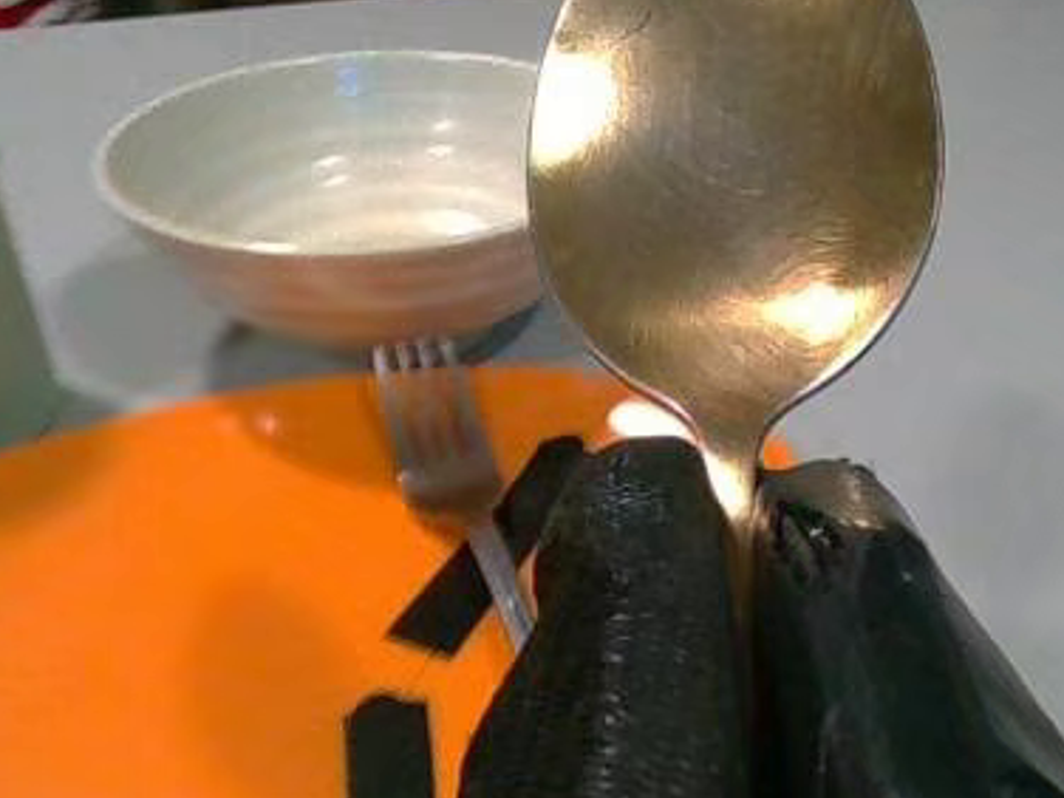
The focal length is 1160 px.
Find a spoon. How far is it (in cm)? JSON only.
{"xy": [737, 131], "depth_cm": 11.6}
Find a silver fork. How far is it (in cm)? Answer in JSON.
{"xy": [448, 476], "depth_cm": 28.0}
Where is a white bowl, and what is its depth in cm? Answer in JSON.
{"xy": [335, 199], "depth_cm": 37.2}
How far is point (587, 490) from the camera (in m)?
0.095
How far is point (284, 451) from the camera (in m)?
0.293
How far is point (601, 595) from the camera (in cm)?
7.3
